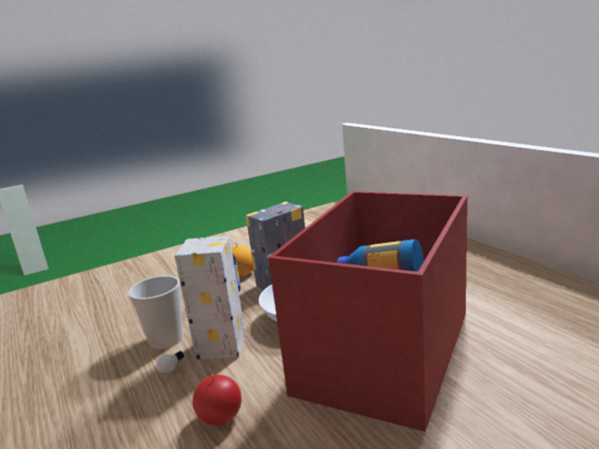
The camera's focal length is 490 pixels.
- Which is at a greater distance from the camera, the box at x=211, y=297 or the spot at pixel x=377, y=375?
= box at x=211, y=297
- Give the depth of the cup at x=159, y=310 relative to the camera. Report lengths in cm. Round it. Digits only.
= 82
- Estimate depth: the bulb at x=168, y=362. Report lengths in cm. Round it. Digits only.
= 77
